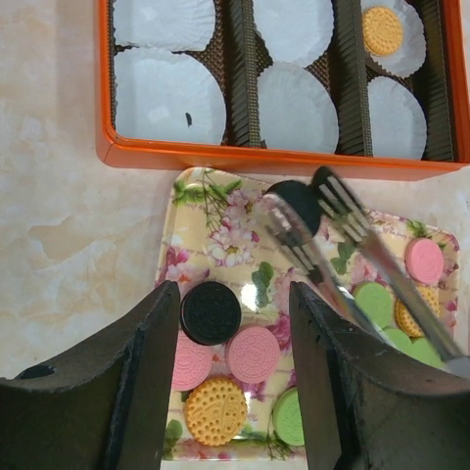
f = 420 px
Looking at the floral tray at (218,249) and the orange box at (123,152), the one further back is the floral tray.
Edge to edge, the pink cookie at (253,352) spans 0.044 metres.
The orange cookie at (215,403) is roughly 0.048 metres across.
